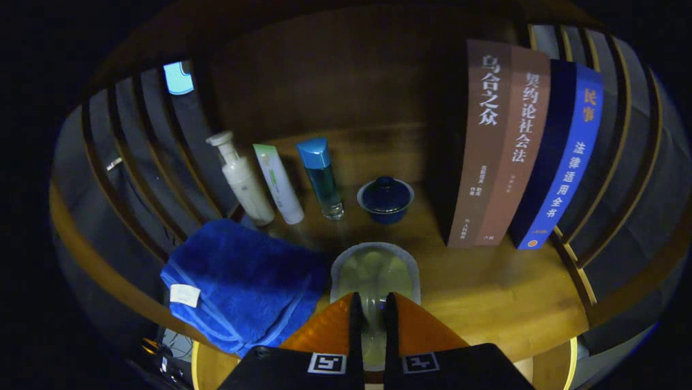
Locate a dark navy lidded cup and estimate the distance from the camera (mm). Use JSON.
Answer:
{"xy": [385, 200], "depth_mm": 284}

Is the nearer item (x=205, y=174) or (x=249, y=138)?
(x=205, y=174)

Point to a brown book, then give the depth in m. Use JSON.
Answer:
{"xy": [483, 150], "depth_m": 0.155}

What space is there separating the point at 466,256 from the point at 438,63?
0.986 ft

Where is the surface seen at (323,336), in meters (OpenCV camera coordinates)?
(-0.013, 0.070, 0.079)

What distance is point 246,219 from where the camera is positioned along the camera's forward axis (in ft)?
1.255

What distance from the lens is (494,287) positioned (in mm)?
191

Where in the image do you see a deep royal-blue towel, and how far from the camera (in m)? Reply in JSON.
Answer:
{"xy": [242, 283], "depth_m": 0.197}

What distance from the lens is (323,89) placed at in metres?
0.297

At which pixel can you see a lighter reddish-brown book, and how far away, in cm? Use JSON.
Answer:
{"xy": [522, 150], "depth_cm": 14.3}

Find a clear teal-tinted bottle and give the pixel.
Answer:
[323,181]

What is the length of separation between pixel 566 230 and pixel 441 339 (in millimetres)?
266

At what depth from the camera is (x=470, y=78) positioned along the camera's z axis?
4.66 inches

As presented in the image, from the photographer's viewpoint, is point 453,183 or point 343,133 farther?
point 343,133

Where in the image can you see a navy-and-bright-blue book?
[564,157]

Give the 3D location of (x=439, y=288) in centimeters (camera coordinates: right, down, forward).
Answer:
(10.2, 11.9, 21.2)

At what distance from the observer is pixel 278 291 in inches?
7.47

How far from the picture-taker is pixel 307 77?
28.6cm

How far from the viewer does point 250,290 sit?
190 millimetres

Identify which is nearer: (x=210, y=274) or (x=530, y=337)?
(x=530, y=337)

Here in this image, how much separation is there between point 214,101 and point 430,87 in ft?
1.202

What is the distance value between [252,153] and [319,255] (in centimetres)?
24.9

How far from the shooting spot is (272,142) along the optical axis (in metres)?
0.375
